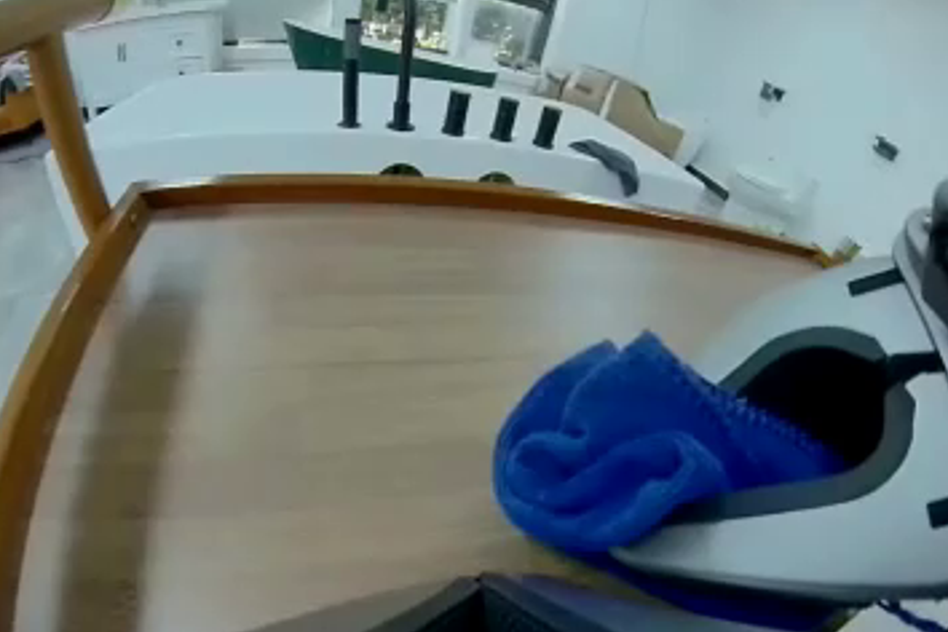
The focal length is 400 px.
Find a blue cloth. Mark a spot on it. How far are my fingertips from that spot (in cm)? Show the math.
Where the fingertips would meet: at (503, 565), depth: about 11.0 cm
Blue cloth: at (619, 440), depth: about 10.3 cm
Ahead = object depth - fingertip depth = 10.3 - 11.0 = -0.7 cm
Right of the fingertips: about 3.0 cm
Down from the fingertips: about -3.7 cm
Straight-line distance = sqrt(ahead^2 + right^2 + down^2) = sqrt((-0.7)^2 + 3.0^2 + (-3.7)^2) = 4.8 cm
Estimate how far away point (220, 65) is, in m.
2.34
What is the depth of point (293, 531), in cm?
11.8
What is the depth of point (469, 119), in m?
0.82
